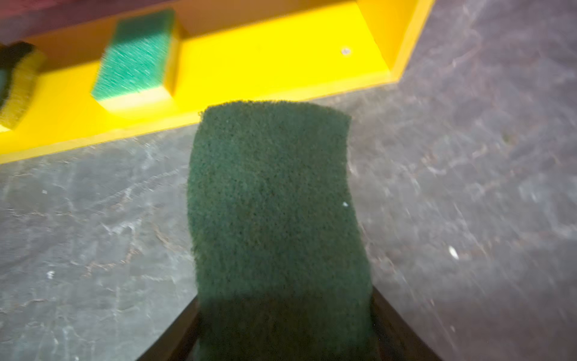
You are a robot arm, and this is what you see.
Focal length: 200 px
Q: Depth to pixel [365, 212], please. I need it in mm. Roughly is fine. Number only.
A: 146
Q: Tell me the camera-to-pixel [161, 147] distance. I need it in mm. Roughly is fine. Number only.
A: 196
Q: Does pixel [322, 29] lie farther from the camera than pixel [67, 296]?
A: yep
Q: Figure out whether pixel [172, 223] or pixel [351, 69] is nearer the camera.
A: pixel [172, 223]
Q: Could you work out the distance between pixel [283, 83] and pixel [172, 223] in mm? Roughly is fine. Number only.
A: 149
